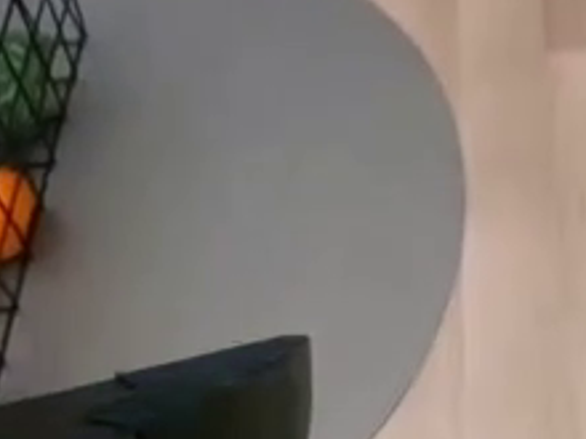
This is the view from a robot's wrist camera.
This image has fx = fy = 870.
**Question:** What's the depth to the point at <344, 280>? Measure in centimetres. Leave out the unit.
**Answer:** 43.7

**Question:** Which is nearer in depth, the point at <307, 200> or the point at <177, 51>?
**Answer:** point at <307, 200>

**Question:** Of the two, the point at <246, 238> and the point at <566, 320>, which is closest to the camera?
**Answer:** point at <566, 320>

